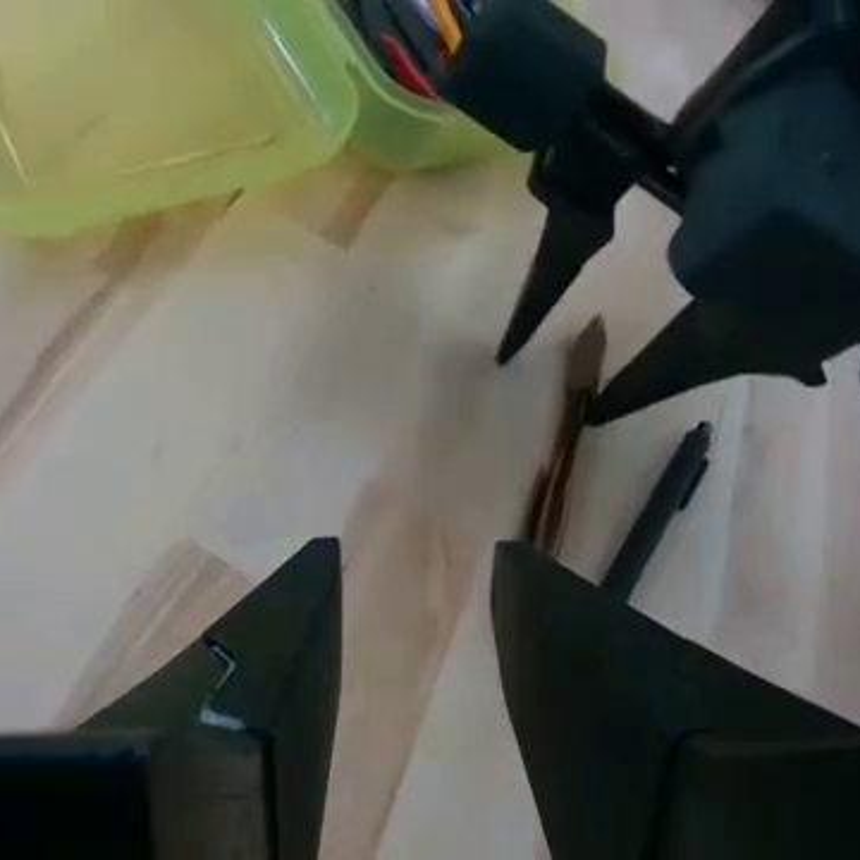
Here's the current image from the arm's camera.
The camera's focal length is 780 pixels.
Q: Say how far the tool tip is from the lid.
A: My estimate: 23.8 centimetres.
